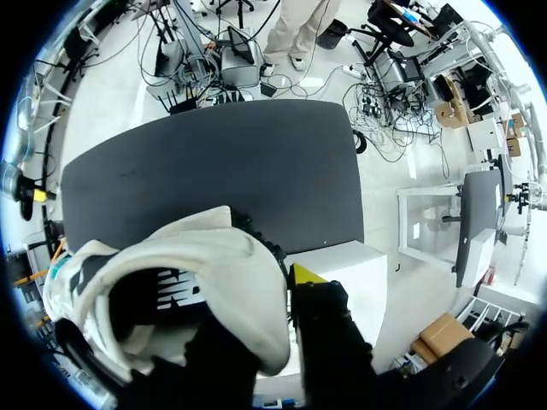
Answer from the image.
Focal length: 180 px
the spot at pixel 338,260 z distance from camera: 32 centimetres
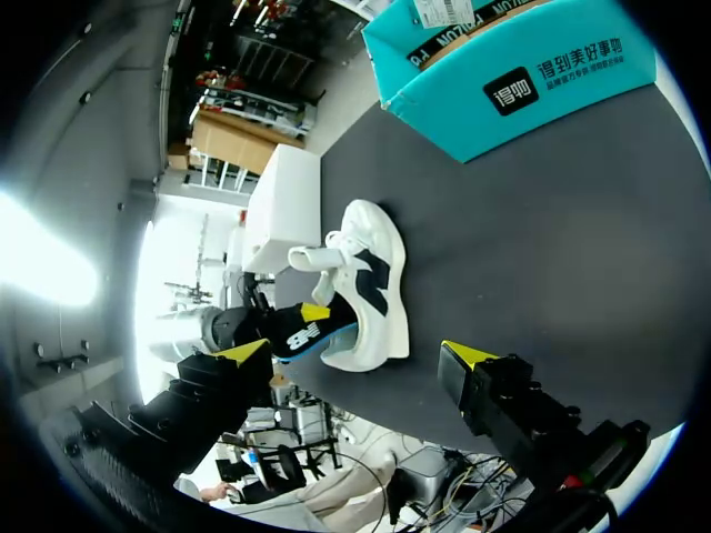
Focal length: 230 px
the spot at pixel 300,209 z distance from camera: 59 centimetres
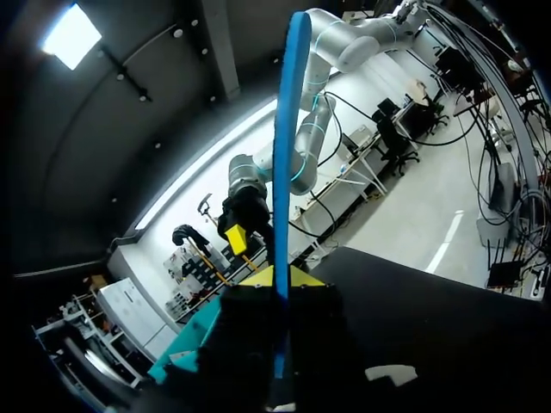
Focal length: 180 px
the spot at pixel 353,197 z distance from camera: 323 centimetres
